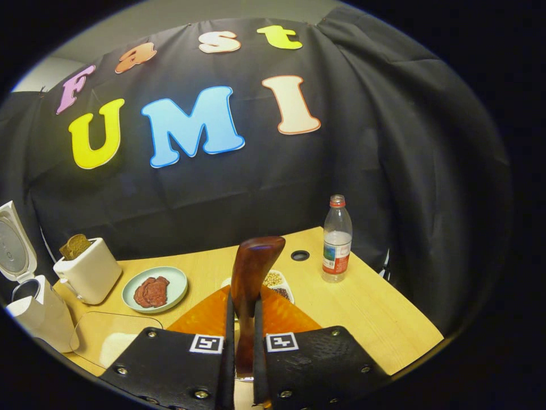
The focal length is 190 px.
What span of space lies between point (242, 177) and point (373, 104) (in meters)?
0.62

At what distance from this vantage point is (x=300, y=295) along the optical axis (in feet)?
1.15

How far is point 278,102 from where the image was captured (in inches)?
23.05

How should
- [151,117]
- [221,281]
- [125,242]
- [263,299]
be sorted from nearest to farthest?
[263,299], [221,281], [151,117], [125,242]

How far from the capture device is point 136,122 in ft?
1.54

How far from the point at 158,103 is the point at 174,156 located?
261 millimetres

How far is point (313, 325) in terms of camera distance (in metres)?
0.08

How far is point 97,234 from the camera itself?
498 millimetres

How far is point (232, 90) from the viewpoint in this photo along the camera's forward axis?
1.774 ft

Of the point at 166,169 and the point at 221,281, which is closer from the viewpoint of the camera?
the point at 221,281

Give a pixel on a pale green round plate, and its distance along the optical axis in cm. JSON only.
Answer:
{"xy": [177, 283], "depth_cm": 39.9}

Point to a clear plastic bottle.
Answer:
[336, 239]

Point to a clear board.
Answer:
[115, 335]

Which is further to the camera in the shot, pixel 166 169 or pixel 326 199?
pixel 326 199

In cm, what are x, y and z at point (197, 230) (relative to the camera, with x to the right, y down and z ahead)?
(-27.4, 10.6, 62.5)

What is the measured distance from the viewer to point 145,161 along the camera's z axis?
0.52m

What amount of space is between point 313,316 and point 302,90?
0.82 meters

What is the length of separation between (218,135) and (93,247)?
1.933 feet

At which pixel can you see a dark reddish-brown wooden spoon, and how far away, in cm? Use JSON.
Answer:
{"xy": [249, 285], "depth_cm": 9.9}

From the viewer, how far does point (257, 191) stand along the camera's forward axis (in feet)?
2.11

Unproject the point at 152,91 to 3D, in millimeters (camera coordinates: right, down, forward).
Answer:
(-435, -510, 458)
